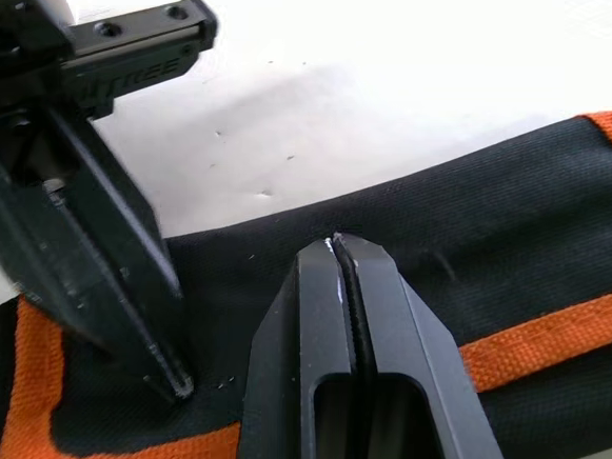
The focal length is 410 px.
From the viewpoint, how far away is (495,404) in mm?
85

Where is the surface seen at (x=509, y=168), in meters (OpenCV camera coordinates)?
(0.056, -0.017, 0.114)

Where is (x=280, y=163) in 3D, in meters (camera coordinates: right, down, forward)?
(-0.009, -0.022, 0.139)

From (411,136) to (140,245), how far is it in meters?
0.09

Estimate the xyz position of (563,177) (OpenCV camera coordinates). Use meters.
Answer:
(0.069, -0.014, 0.111)

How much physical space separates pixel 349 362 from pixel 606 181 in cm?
9.5

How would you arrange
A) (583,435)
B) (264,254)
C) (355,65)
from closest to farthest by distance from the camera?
(583,435) → (264,254) → (355,65)

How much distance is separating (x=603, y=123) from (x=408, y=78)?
65mm

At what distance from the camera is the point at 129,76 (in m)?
0.11

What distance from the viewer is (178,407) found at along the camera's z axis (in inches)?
3.59

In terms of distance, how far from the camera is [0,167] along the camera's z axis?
8.9 centimetres

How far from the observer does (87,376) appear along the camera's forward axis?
9.8 cm

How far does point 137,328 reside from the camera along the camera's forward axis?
88 millimetres

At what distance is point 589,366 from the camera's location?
88 millimetres

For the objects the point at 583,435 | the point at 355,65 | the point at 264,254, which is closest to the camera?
the point at 583,435

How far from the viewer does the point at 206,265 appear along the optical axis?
4.28 inches

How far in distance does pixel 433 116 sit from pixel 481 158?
0.03 metres

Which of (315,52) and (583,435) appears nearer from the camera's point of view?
(583,435)

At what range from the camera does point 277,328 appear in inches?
2.71

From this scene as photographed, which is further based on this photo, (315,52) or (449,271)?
(315,52)

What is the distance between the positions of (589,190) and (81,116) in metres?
0.14
